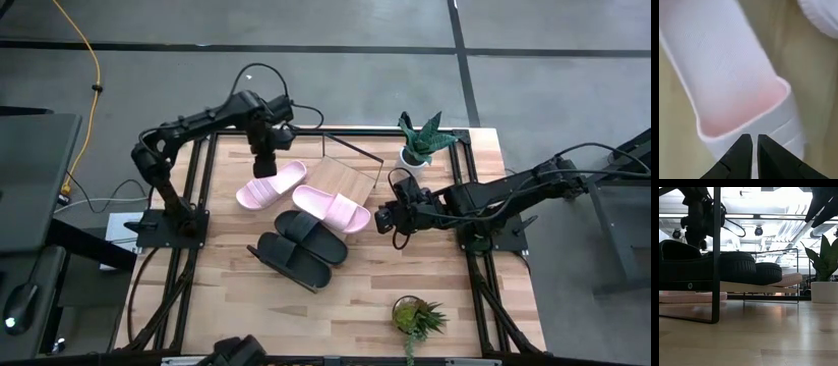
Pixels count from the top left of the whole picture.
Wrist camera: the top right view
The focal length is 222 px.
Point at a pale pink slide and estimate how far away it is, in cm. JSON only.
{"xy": [722, 64], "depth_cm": 21.8}
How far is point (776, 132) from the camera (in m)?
0.21
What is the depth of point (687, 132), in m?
0.26
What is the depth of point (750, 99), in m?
0.23
